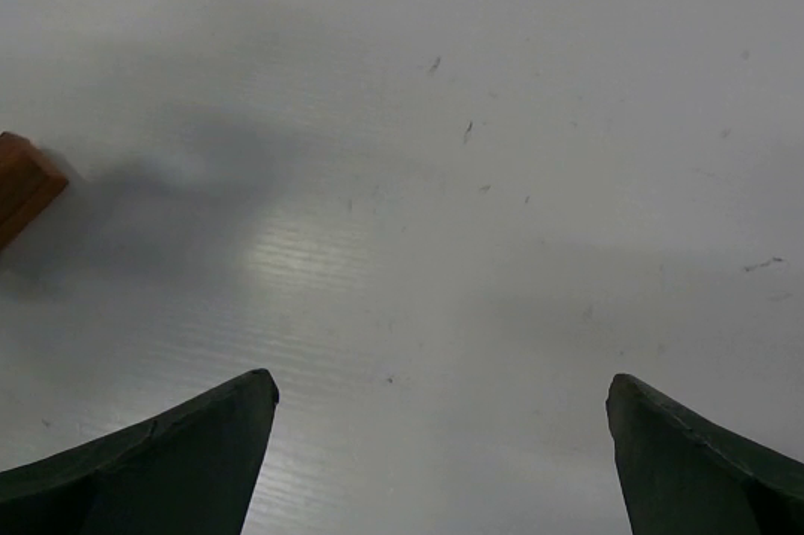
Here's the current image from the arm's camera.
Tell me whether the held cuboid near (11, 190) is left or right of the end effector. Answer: left
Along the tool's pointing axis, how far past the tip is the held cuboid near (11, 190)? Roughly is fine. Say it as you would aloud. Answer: thirteen centimetres
